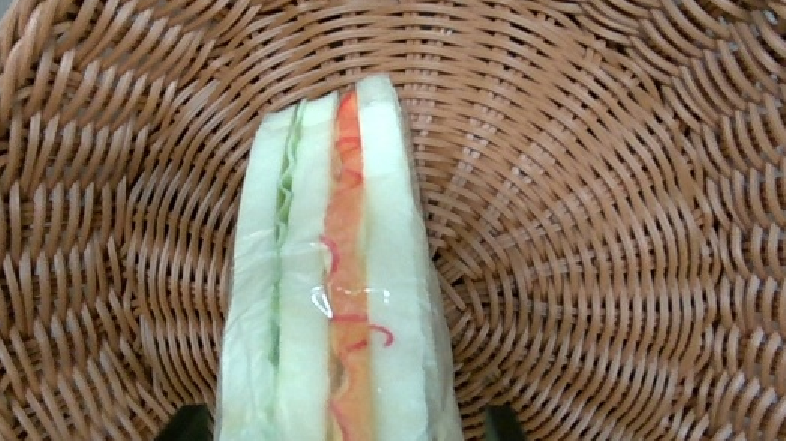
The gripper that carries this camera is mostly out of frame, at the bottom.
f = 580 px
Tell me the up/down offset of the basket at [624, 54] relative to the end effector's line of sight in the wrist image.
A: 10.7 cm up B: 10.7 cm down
A
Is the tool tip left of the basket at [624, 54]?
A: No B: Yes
B
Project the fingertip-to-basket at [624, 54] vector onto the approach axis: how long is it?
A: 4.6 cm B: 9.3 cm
A
